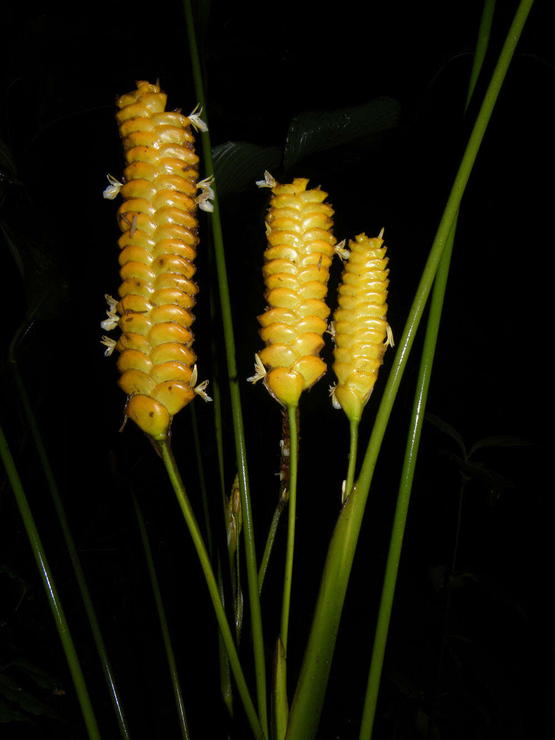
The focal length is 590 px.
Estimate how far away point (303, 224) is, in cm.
36.1
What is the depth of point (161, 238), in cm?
33.8
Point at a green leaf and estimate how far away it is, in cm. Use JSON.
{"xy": [339, 127], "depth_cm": 42.2}
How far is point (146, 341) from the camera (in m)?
0.338
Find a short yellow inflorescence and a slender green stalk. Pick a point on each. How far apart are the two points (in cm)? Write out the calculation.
Short yellow inflorescence: pixel (155, 259), depth ≈ 34.0 cm
Slender green stalk: pixel (359, 492), depth ≈ 35.2 cm
Difference across the image ≈ 18.0 cm
Depth difference = 35.2 − 34.0 = 1.2 cm
Straight-line distance = √(difference across the image² + depth difference²) = √(18.0² + 1.2²) = 18.0 cm
